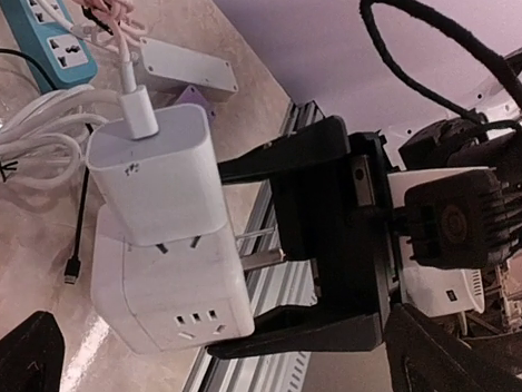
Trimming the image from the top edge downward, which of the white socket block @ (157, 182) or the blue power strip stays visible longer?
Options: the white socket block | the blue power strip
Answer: the white socket block
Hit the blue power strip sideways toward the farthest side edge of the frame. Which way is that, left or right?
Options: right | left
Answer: right
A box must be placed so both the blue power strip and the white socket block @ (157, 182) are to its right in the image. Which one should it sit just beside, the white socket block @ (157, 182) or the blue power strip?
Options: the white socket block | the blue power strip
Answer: the blue power strip
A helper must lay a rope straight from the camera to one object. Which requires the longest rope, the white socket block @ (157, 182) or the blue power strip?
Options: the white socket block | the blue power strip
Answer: the blue power strip
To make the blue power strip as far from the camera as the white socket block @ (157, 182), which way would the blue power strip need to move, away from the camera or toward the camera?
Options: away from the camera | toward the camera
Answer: toward the camera
